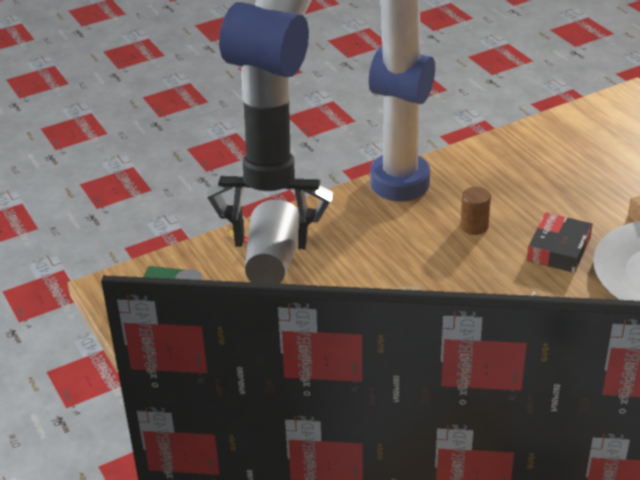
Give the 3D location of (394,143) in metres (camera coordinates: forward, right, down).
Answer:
(1.762, 0.110, -0.142)

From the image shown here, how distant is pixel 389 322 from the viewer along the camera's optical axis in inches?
40.75

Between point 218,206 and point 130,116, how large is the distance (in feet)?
6.23

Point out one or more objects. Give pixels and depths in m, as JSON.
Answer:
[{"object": "box", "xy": [559, 242], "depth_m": 1.679}]

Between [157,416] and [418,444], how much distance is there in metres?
0.25

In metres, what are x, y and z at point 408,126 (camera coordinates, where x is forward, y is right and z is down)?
(1.742, 0.129, -0.165)

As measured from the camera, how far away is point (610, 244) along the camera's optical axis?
1.70 meters

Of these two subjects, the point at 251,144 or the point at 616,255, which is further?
the point at 616,255

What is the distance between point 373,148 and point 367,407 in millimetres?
2035

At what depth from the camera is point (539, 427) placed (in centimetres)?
109.9

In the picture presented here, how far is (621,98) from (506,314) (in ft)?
3.61

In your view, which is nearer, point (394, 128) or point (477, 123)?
point (394, 128)

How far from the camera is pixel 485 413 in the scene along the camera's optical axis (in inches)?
43.08

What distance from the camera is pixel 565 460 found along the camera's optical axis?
112.3 centimetres

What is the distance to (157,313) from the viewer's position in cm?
105.6

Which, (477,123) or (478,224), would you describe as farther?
(477,123)

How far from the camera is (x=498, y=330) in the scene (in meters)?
1.03

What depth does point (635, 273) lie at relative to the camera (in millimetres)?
1660
